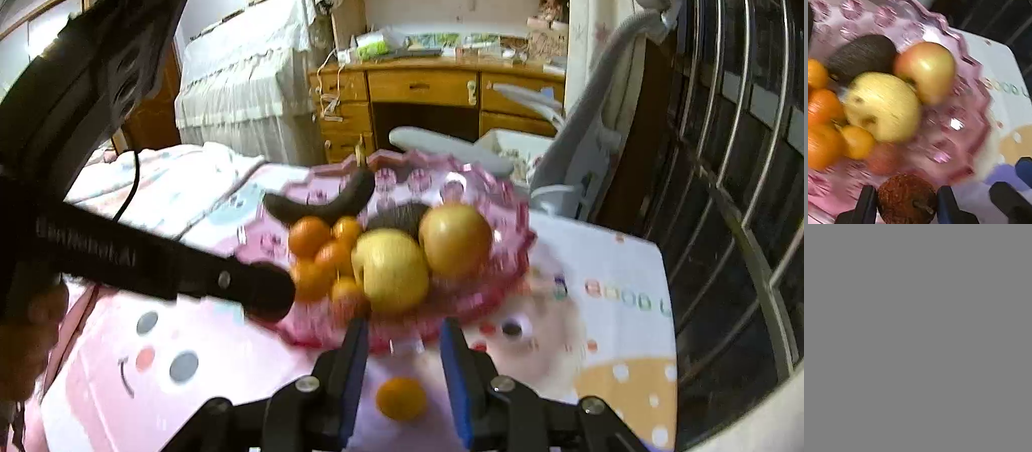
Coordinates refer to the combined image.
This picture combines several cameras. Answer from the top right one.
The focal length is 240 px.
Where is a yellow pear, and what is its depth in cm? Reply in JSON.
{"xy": [885, 106], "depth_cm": 20.1}
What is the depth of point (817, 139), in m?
0.18
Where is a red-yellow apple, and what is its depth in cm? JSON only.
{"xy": [927, 68], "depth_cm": 21.8}
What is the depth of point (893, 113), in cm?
20.2
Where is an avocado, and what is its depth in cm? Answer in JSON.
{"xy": [862, 56], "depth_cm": 22.9}
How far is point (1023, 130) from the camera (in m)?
0.35
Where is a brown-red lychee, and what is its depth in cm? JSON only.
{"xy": [904, 207], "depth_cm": 11.1}
